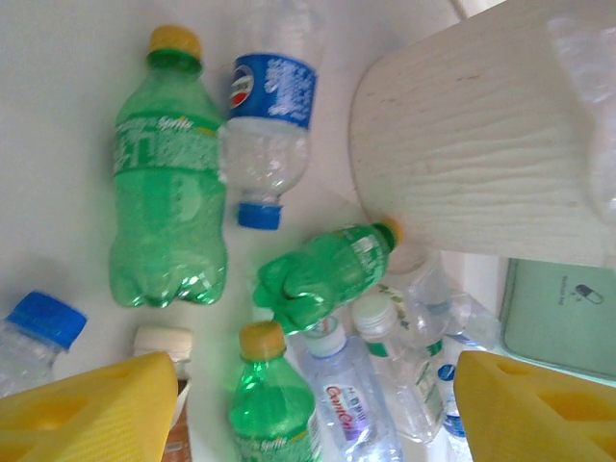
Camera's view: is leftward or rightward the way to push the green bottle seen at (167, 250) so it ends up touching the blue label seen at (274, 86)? Rightward
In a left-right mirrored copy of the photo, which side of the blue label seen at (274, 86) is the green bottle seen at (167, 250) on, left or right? Right
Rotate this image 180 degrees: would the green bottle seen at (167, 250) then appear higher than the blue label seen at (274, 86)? Yes
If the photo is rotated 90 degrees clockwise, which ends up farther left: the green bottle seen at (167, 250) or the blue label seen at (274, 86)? The green bottle
